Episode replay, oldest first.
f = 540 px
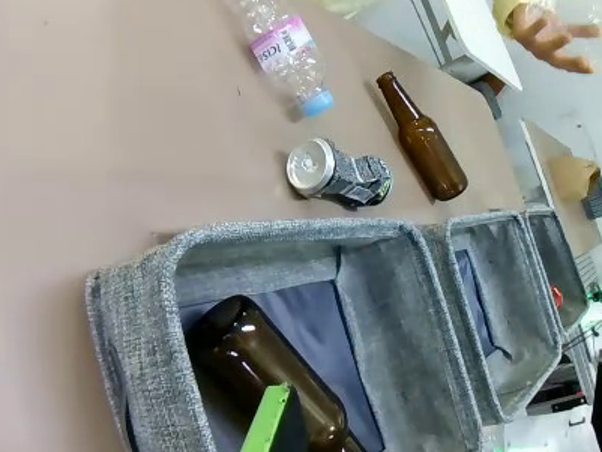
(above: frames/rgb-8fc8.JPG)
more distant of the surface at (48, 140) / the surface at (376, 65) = the surface at (376, 65)
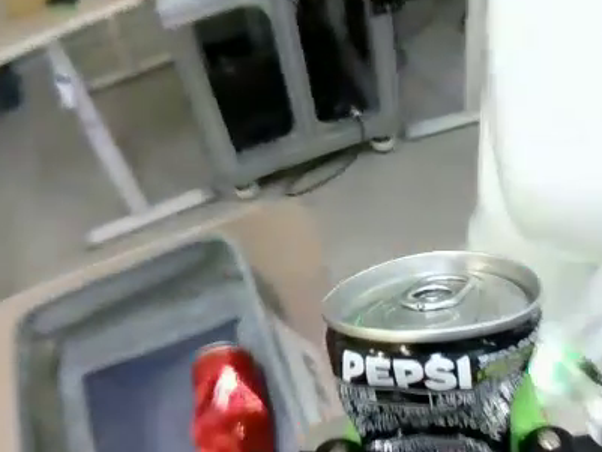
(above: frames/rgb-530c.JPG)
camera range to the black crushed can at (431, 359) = 0.102 m
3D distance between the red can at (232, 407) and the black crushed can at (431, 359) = 0.297 m
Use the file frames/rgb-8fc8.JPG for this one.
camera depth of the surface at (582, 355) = 1.872 m
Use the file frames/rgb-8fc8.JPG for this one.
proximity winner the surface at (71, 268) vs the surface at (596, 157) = the surface at (71, 268)
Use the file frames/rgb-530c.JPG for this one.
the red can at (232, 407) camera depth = 0.371 m
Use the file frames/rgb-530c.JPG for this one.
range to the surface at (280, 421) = 0.420 m
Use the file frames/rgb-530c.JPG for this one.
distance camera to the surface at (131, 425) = 0.439 m
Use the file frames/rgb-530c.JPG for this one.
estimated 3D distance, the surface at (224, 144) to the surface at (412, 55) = 1.013 m
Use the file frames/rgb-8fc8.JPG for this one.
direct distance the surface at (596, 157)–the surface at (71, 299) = 3.659 m
